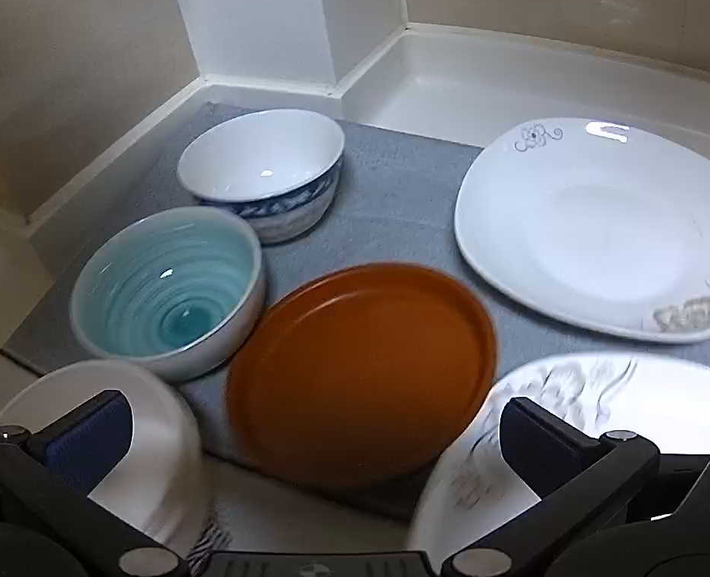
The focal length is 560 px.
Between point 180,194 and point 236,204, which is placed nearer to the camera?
point 236,204

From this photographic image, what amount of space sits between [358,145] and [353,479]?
281mm

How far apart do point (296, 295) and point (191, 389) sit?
8.6cm

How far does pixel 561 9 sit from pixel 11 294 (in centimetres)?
54.2

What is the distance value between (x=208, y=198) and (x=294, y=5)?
0.183 meters

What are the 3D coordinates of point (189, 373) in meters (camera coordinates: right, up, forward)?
(-0.091, -0.048, 0.298)

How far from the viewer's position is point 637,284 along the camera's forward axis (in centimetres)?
32.9

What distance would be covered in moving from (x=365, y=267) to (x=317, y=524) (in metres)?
0.157

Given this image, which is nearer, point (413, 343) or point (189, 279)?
point (413, 343)

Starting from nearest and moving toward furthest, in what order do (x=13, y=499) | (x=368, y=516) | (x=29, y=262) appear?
(x=13, y=499)
(x=368, y=516)
(x=29, y=262)

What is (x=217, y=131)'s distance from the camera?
1.341 ft

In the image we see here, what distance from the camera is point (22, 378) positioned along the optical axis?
335mm

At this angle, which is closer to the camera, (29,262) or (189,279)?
(189,279)

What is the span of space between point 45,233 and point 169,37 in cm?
20.9

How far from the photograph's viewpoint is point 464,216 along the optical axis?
0.353 metres

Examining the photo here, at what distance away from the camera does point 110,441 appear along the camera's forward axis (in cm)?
11.1

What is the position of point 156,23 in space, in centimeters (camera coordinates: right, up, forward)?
(-17.1, 23.0, 42.8)

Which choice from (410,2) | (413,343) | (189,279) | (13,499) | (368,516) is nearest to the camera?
(13,499)

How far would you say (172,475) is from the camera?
23.1 cm

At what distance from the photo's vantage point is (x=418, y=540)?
21.8 centimetres

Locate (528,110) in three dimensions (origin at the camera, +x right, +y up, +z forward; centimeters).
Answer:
(16.3, 16.4, 48.6)

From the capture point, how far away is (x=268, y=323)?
33.1cm

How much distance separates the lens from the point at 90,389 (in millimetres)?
279
